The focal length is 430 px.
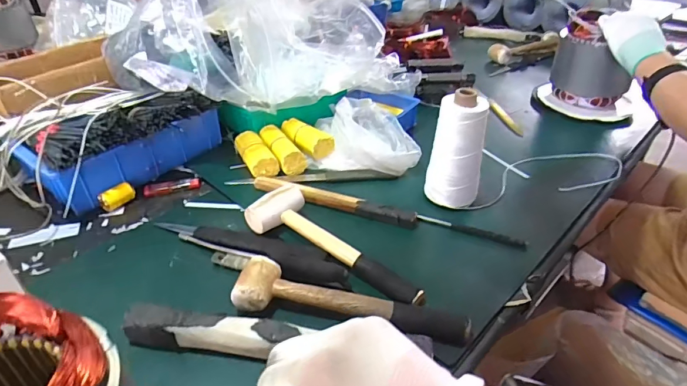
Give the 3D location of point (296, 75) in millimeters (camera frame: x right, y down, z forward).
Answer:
(-92, -229, 832)

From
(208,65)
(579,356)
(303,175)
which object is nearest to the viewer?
(208,65)

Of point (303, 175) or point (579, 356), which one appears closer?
point (303, 175)

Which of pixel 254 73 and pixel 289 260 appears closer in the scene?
pixel 289 260

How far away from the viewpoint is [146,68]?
27.49 inches

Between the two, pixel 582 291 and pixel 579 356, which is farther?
pixel 582 291

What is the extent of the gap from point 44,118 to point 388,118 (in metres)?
0.56

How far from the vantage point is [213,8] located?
867 mm

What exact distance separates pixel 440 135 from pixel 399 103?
0.28 m

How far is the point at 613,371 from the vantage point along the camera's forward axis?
2.615 ft

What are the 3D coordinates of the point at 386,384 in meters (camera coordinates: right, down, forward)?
(0.021, 0.094, 0.210)

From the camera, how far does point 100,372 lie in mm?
266

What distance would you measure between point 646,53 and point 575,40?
0.540 feet

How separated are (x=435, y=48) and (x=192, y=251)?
3.228 ft

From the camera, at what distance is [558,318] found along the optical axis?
0.86 m

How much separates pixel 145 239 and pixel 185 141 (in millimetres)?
222

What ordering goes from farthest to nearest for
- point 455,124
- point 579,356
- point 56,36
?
point 56,36 → point 579,356 → point 455,124

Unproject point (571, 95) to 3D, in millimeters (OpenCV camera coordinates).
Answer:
(500, -213, 942)

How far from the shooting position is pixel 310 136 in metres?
0.77

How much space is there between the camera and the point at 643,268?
0.92 metres

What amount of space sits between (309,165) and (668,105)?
2.109ft

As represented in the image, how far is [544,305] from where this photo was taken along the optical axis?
1.52m

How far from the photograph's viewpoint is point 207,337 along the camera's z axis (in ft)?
1.45
